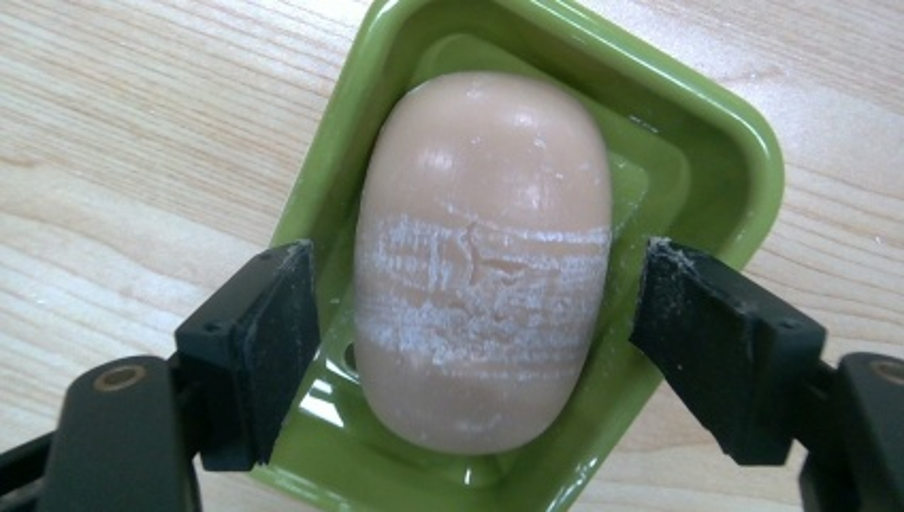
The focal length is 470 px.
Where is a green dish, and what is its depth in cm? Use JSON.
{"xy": [696, 156], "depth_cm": 10.3}
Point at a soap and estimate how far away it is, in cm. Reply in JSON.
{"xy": [485, 235], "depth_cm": 7.6}
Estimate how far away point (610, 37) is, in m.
0.083
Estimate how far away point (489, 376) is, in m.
0.083
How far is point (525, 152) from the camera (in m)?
0.076
